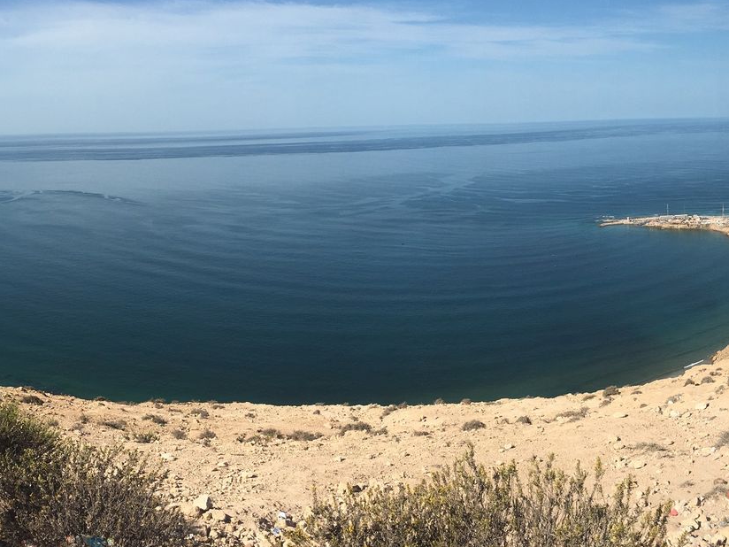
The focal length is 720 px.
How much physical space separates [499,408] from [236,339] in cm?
1834

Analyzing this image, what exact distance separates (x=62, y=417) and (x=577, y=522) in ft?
36.7

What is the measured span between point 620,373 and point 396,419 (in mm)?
13854

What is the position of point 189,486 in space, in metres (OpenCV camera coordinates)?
(-2.04, 2.53, 9.07)

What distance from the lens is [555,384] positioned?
2549 centimetres

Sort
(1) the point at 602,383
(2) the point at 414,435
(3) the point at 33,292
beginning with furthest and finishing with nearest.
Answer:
(3) the point at 33,292, (1) the point at 602,383, (2) the point at 414,435

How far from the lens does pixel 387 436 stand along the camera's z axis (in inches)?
504

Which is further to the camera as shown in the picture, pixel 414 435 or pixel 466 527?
pixel 414 435

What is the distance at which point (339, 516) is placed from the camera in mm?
4693

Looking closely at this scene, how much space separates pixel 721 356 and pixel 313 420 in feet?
51.4

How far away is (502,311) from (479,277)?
7.59 metres

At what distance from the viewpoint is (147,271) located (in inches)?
1820

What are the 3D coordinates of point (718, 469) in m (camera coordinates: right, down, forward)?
(4.10, 2.25, 8.09)

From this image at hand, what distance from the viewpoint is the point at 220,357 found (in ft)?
99.8

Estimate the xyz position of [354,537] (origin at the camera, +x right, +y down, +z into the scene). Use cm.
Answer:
(-3, 157, 443)

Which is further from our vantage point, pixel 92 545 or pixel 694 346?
pixel 694 346

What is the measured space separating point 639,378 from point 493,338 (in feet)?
25.8

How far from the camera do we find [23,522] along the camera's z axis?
214 inches

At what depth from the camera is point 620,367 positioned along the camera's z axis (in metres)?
26.7

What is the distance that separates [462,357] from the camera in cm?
2979

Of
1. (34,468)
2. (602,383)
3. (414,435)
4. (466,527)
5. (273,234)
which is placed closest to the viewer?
(466,527)

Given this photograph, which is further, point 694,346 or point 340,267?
point 340,267

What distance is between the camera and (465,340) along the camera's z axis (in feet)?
105
